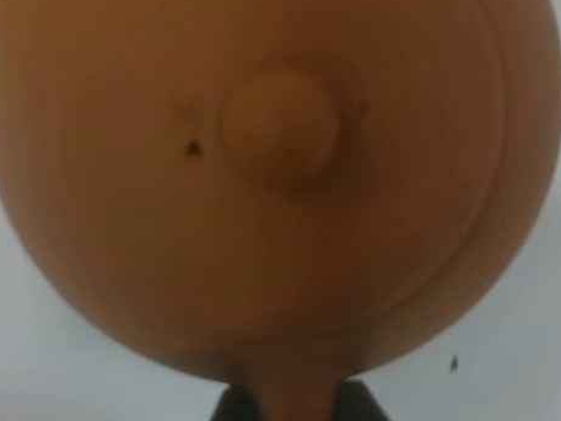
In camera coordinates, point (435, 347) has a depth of 22.0 centimeters.
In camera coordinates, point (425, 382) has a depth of 22.1 centimeters.
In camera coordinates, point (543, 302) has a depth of 22.4 centimeters.
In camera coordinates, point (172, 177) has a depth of 13.3 centimeters.
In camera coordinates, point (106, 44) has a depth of 13.1 centimeters.
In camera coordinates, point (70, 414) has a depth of 20.2 centimeters.
